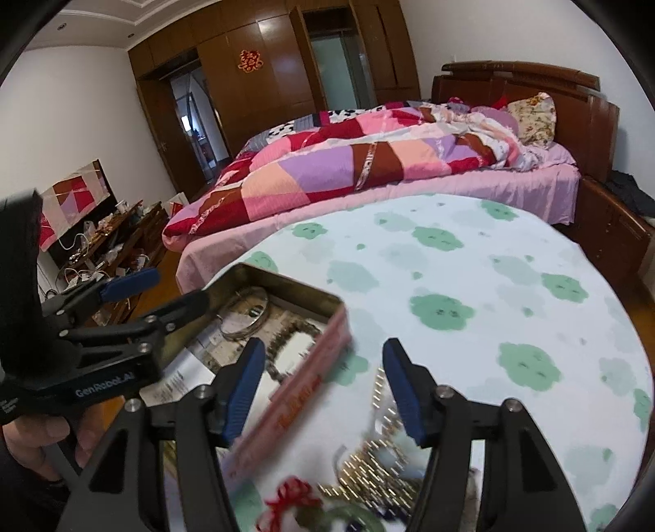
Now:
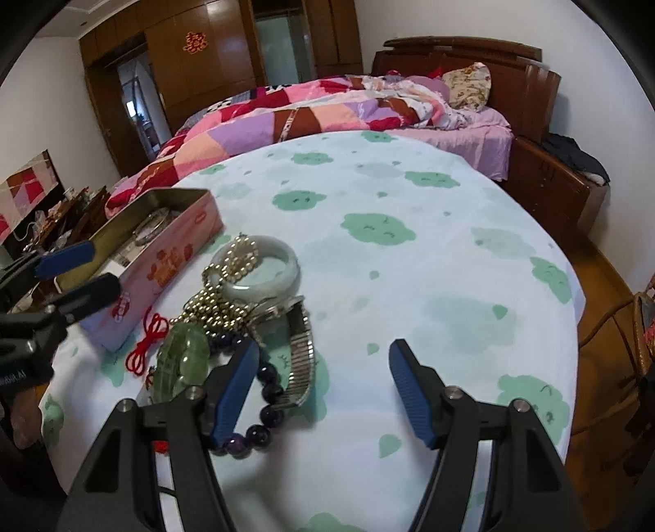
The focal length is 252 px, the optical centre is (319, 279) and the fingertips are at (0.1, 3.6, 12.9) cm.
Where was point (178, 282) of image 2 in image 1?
[307, 425]
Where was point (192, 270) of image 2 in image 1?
[324, 410]
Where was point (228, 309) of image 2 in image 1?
[401, 489]
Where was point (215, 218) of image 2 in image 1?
[346, 331]
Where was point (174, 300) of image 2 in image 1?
[307, 451]
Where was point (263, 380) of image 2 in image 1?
out of view
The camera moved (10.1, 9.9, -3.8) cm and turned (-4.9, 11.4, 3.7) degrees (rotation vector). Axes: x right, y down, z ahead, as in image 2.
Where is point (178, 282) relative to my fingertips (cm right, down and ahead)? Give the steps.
In image 1: (307, 425)
Lens distortion: too large to triangulate
Estimated depth: about 21.9 cm
Right of the camera: about -13.9 cm
Down from the camera: about 0.4 cm
From the fingertips = (right, down, depth) - fingertips = (-13.9, 0.4, 21.9) - (0.1, 3.6, 12.9) = (-14.0, -3.2, 9.0) cm
Between the fingers? no
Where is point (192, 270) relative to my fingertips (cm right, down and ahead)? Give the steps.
In image 1: (324, 410)
Lens distortion: too large to triangulate
Estimated depth: about 22.8 cm
Right of the camera: about -12.8 cm
Down from the camera: about -0.9 cm
From the fingertips = (right, down, depth) - fingertips = (-12.8, -0.9, 22.8) - (0.1, 3.6, 12.9) = (-12.9, -4.5, 9.9) cm
Between the fingers? no
